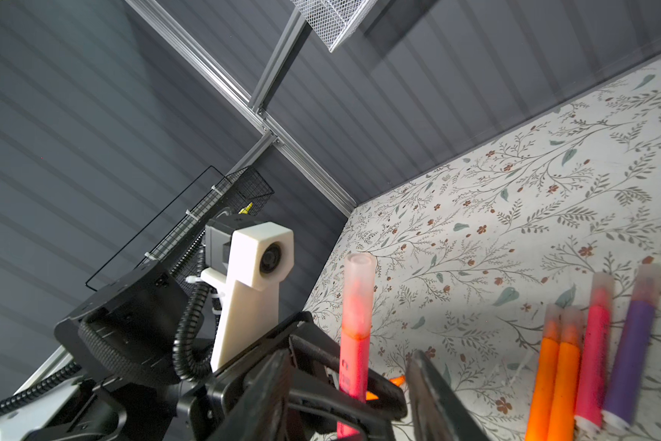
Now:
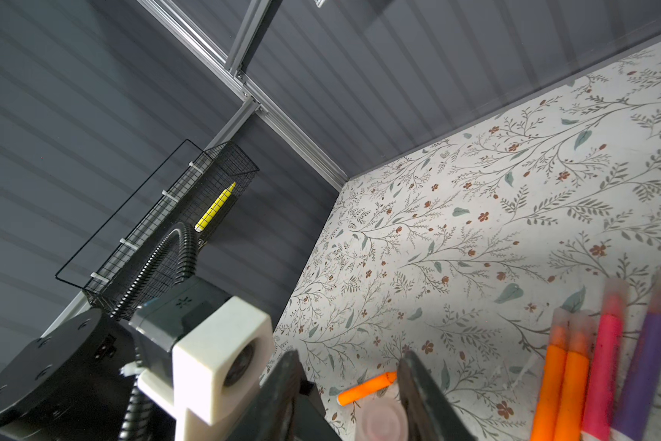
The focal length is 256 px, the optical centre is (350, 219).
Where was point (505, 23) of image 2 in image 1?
[493, 62]
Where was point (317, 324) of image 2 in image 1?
hidden
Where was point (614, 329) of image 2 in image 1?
[601, 320]
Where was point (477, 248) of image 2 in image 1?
[476, 257]
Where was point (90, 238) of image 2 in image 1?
[119, 251]
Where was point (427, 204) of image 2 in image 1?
[430, 222]
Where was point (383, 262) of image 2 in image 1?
[388, 278]
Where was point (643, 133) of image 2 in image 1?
[621, 148]
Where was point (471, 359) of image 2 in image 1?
[471, 360]
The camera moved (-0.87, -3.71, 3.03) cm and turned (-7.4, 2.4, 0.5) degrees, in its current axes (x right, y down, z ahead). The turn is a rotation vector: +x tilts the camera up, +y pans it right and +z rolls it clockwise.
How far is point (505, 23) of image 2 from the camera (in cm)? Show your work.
Match in image 1: (493, 62)
Lens distortion: small, but non-square pixels can throw off triangulation
Depth by eye ≈ 43.2 cm
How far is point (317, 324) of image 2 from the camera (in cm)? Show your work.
Match in image 1: hidden, so can't triangulate
Depth by eye ≈ 54.6 cm
